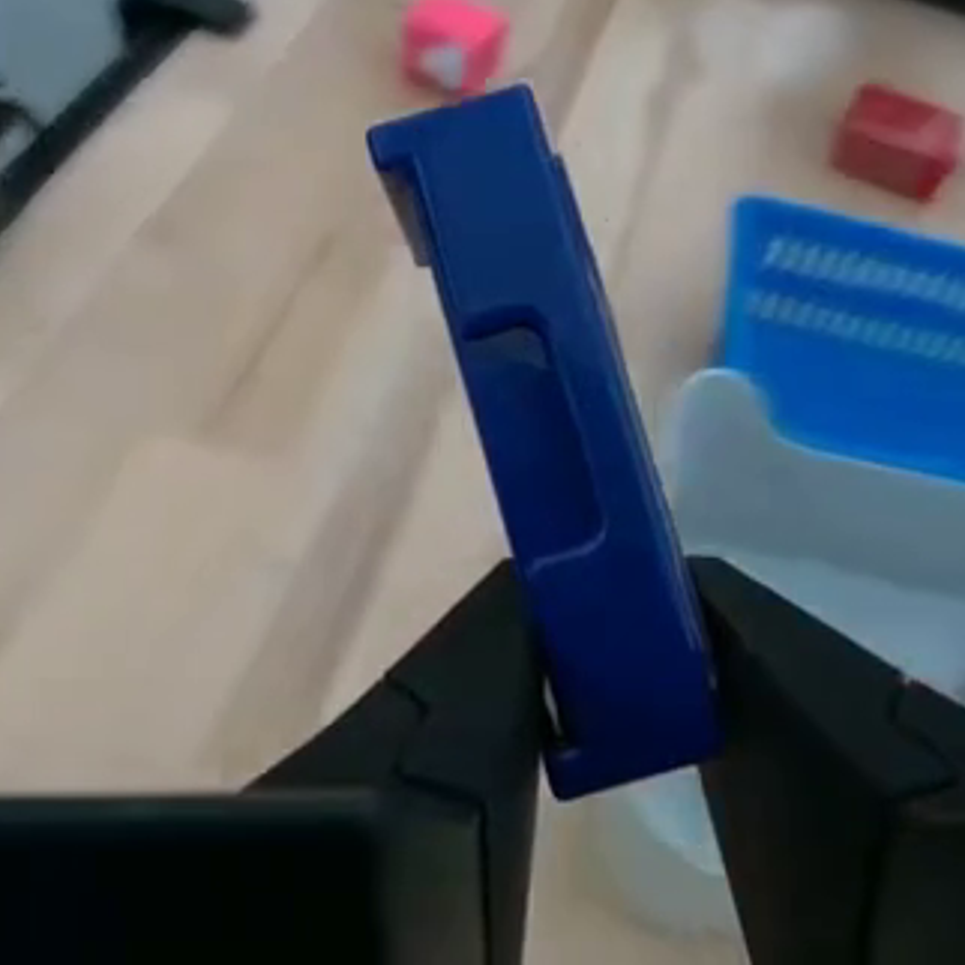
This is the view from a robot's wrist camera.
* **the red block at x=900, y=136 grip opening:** 6 centimeters
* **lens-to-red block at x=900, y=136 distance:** 44 centimeters
